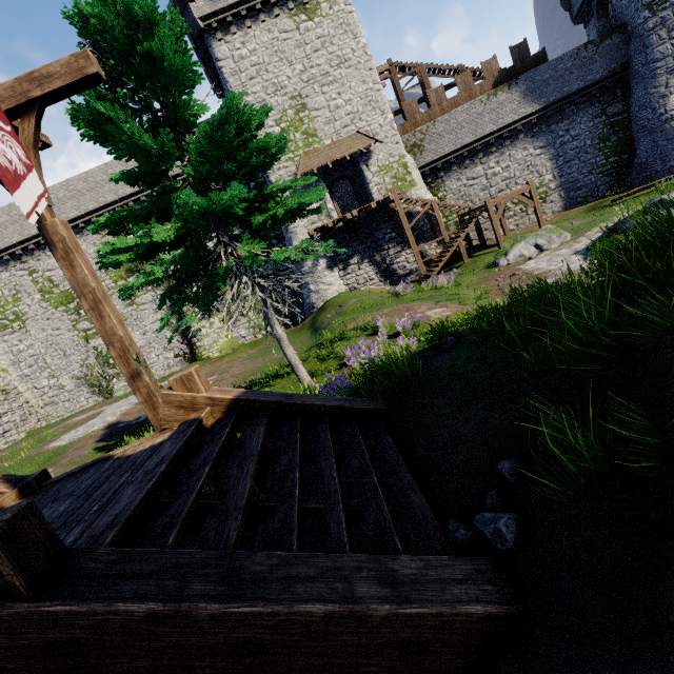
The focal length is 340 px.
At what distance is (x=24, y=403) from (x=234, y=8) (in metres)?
32.0

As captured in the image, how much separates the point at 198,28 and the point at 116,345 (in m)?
25.5

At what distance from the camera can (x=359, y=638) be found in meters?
1.81

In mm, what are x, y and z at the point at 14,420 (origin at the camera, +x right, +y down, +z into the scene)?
(-23721, 6153, 24766)

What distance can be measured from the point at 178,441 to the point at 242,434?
0.75m

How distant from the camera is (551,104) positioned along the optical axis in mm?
23922

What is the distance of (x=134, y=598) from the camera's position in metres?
1.69

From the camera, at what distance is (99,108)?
6016 mm

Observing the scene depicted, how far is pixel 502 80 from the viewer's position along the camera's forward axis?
80.1 feet

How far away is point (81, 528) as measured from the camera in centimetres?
283

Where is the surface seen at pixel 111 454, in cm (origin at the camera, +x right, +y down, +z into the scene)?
(-310, 161, 462)

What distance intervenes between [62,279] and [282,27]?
23917 millimetres

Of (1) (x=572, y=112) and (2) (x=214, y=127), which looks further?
(1) (x=572, y=112)

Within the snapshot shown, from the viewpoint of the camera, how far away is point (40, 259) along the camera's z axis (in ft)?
83.9

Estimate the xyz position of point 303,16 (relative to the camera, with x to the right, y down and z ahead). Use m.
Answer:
(-2.16, -20.90, 21.97)

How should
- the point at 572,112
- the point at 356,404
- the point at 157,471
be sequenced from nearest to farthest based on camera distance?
the point at 157,471
the point at 356,404
the point at 572,112

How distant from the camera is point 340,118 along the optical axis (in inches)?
913

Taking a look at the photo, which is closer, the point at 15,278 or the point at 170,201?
the point at 170,201

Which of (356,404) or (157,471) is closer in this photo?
(157,471)

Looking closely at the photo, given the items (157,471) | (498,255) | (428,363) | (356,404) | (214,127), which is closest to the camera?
(157,471)

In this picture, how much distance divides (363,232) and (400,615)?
25126 millimetres

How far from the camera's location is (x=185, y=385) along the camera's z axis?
14.9 ft

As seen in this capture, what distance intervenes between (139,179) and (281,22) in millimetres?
21202
